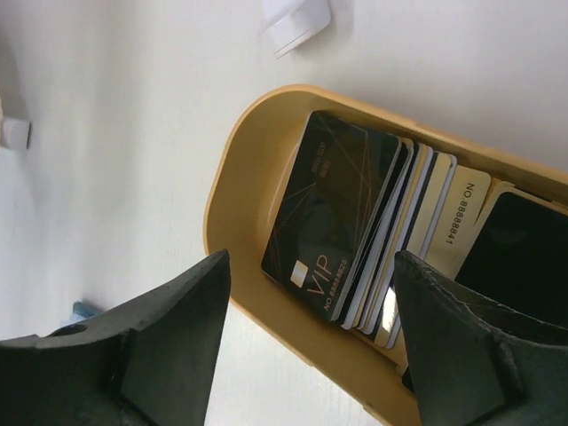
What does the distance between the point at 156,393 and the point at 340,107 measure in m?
0.120

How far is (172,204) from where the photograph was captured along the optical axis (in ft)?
0.875

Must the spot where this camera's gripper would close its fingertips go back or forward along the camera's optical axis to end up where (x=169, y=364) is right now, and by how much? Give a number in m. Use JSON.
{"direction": "back", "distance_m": 0.061}

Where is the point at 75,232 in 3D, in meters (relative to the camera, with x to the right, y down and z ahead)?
(-0.179, 0.017, 0.347)

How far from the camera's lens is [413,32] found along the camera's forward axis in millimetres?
167

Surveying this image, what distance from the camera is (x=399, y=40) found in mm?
171

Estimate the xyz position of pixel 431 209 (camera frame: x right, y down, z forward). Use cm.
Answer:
(5.8, -0.2, 14.7)

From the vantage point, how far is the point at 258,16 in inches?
8.74

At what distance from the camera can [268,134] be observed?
187 millimetres

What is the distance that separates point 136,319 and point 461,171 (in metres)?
0.120

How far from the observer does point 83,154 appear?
33.9 centimetres

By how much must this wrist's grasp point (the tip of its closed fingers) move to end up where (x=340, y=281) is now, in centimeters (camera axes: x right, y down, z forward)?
(1.4, 1.3, 1.7)

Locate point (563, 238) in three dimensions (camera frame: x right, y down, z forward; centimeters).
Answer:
(9.5, 0.9, 12.2)

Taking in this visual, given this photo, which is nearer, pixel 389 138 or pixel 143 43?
pixel 389 138

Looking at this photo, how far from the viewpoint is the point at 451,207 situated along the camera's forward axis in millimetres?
143

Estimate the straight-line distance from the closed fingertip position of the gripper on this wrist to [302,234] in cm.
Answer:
3.0

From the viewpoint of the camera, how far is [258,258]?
0.659ft

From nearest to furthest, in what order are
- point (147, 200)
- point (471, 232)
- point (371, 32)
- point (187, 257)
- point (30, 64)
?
1. point (471, 232)
2. point (371, 32)
3. point (187, 257)
4. point (147, 200)
5. point (30, 64)

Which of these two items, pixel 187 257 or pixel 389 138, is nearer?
pixel 389 138

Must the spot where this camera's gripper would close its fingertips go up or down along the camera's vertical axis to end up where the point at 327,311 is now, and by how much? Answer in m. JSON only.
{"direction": "down", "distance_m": 0.027}

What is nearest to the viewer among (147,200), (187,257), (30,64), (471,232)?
(471,232)

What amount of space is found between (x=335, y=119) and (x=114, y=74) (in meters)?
0.222

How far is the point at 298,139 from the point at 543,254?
0.394 ft

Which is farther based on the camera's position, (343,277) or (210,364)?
(343,277)

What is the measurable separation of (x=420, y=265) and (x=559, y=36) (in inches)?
4.01

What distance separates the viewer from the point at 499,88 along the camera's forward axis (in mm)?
146

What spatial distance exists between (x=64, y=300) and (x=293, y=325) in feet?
0.907
